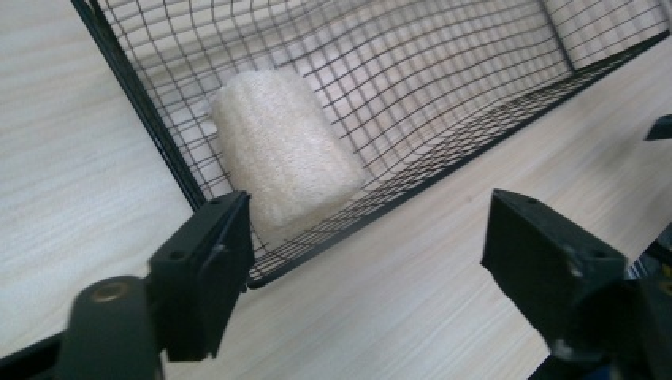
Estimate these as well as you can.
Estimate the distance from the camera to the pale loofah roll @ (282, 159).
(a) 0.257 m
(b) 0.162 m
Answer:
b
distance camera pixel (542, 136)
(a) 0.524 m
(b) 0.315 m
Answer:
b
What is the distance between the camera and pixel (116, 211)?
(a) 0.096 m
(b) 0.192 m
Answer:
b
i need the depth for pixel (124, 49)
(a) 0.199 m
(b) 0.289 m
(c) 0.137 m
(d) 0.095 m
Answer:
a
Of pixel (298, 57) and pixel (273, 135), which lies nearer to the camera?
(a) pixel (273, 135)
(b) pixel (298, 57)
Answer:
a
